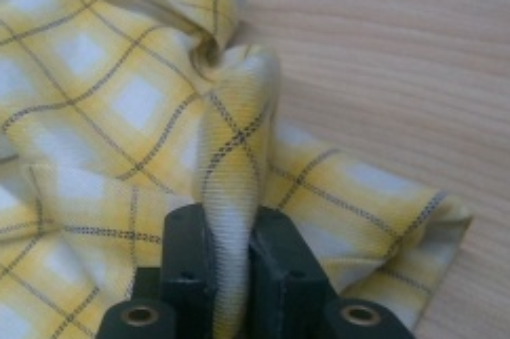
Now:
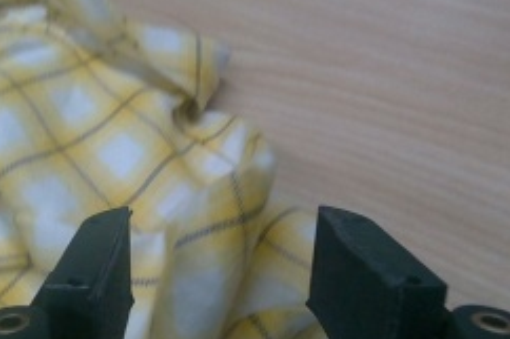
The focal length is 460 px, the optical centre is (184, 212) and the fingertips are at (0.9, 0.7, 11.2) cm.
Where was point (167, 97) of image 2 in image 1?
[182, 34]
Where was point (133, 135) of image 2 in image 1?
[148, 78]
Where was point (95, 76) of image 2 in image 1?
[102, 18]
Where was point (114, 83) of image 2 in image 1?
[123, 22]
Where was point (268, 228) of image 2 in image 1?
[307, 170]
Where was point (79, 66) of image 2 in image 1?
[82, 9]
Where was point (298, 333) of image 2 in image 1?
[348, 290]
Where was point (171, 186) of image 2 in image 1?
[193, 130]
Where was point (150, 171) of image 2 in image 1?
[170, 116]
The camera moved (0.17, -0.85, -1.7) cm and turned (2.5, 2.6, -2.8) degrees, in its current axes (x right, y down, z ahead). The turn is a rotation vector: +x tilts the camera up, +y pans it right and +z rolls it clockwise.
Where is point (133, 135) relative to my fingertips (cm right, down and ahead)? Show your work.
In image 1: (148, 78)
Lens distortion: small
Without the rotation = (148, 78) rotated by (-2.5, -2.6, 2.8) degrees = (134, 97)
Shift in y = 97 - 135 = -38 px
Pixels from centre = 97 - 212 = -115 px
Depth = (focal length · move down - pixels from centre · move ahead) / shift = (460 · (-0.85) - (-115) · (-1.7)) / (-38) = (-391 - 195.5) / (-38) = -586.5 / (-38) = 15.4 cm
Right of the camera = (x - centre x) · depth / focal length = (133 - 184) · 15.4 / 460 = -1.7 cm
Down from the camera = (y - centre y) · depth / focal length = (135 - 212) · 15.4 / 460 = -2.6 cm
From the fingertips = (right, down, depth) - fingertips = (-1.7, -2.6, 15.4) - (0.9, 0.7, 11.2) = (-2.6, -3.3, 4.2) cm
Is that point where the fingertips would close? no
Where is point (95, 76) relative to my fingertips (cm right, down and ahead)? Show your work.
In image 1: (102, 18)
Lens distortion: small
Without the rotation = (102, 18) rotated by (-2.5, -2.6, 2.8) degrees = (91, 35)
Shift in y = 35 - 76 = -41 px
Pixels from centre = 35 - 212 = -177 px
Depth = (focal length · move down - pixels from centre · move ahead) / shift = (460 · (-0.85) - (-177) · (-1.7)) / (-41) = (-391 - 300.9) / (-41) = -691.9 / (-41) = 16.9 cm
Right of the camera = (x - centre x) · depth / focal length = (95 - 184) · 16.9 / 460 = -3.3 cm
Down from the camera = (y - centre y) · depth / focal length = (76 - 212) · 16.9 / 460 = -5.0 cm
From the fingertips = (right, down, depth) - fingertips = (-3.3, -5.0, 16.9) - (0.9, 0.7, 11.2) = (-4.2, -5.7, 5.7) cm
Is that point where the fingertips would close? no
